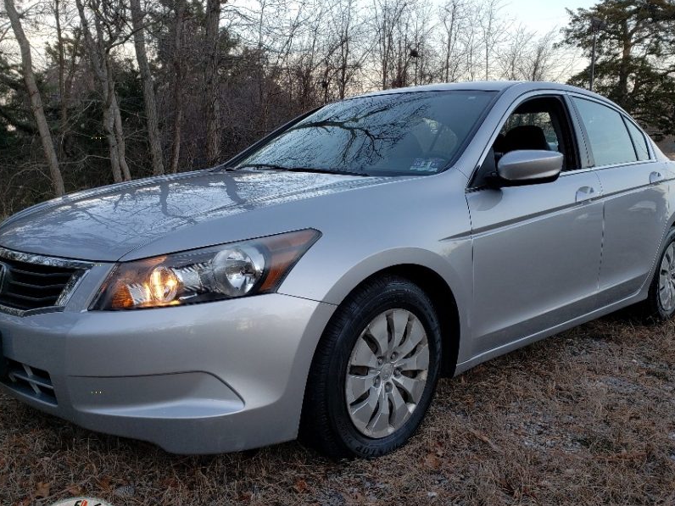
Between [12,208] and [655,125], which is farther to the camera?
[655,125]

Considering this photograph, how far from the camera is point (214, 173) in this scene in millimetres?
3275

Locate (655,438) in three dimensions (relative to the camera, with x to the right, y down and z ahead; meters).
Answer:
(1.33, 0.78, 2.55)

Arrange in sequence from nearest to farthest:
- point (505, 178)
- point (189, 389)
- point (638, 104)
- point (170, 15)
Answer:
point (189, 389), point (505, 178), point (170, 15), point (638, 104)

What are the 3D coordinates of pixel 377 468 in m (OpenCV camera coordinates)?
(0.15, 0.81, 2.28)

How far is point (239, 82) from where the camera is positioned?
466 inches

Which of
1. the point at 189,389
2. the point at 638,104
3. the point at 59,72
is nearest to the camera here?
the point at 189,389

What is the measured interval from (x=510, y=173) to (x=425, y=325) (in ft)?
2.43

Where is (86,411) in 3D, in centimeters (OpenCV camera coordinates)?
(-80, 51, 193)

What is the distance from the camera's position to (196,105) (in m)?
12.2

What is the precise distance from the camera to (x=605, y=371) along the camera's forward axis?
3349 mm

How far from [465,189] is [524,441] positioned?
1090mm

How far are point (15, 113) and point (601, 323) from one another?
814 inches

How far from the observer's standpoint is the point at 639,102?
38.3 metres

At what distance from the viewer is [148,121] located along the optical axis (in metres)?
17.2

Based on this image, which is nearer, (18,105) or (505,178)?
(505,178)

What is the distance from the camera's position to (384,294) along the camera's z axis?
222cm

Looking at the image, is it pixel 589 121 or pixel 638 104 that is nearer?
pixel 589 121

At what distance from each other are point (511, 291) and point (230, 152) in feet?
33.6

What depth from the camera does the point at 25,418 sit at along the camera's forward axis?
2596 mm

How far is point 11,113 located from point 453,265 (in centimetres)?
2120

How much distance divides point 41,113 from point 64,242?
15354 millimetres

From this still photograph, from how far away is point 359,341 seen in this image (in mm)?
2178
